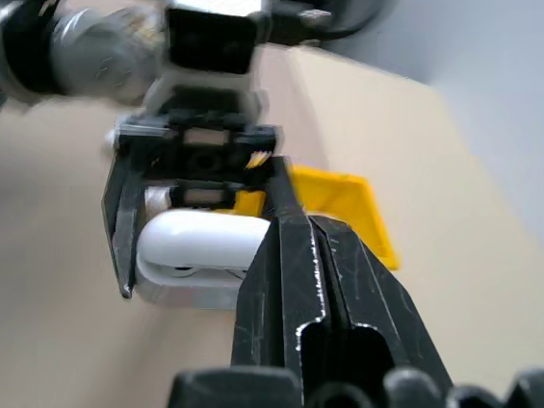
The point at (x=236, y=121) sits 169 millimetres from the camera.
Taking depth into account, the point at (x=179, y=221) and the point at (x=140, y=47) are 187 millimetres apart.
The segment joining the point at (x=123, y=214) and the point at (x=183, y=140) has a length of 48 millimetres.
